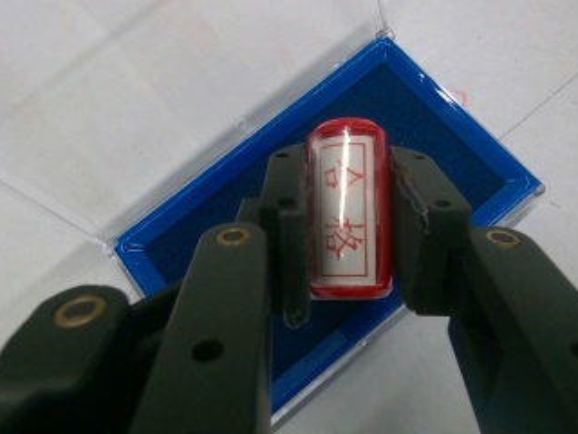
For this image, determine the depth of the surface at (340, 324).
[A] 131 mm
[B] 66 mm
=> A
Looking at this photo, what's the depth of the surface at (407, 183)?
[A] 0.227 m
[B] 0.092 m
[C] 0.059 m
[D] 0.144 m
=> B
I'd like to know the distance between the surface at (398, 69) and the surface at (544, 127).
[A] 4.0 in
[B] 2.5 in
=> B
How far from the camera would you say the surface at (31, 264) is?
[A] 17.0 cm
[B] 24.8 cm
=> A
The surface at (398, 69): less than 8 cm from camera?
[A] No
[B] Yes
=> A
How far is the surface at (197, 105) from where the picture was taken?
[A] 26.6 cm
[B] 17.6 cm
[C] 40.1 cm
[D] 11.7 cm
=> B
